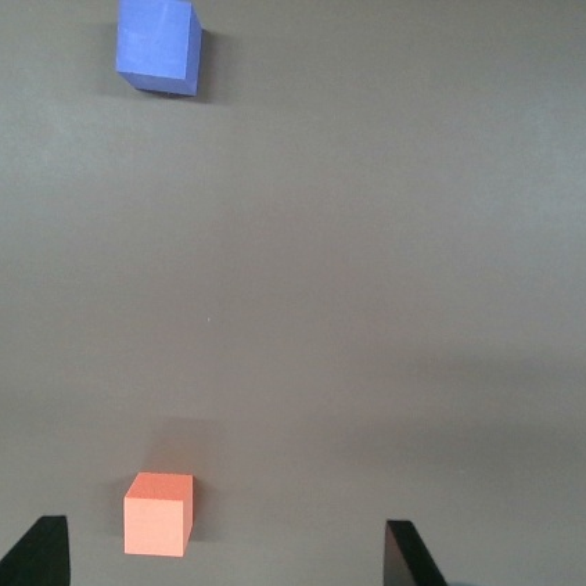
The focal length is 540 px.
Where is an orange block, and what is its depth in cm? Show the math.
Pixel: (160, 514)
Endpoints: (158, 473), (158, 556)
Apparent span = 556 − 473 = 83 px
True span ≈ 8.5 cm
Depth = focal length × true span / apparent span = 540 × 8.5 / 83 = 55.3 cm
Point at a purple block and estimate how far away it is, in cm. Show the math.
Pixel: (155, 46)
Endpoints: (116, 44), (199, 49)
Apparent span = √((199 − 116)² + (49 − 44)²) = 83 px
True span ≈ 7.1 cm
Depth = focal length × true span / apparent span = 540 × 7.1 / 83 = 46.2 cm
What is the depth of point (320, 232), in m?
0.53
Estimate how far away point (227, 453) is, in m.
0.58
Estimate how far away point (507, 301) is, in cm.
54.2
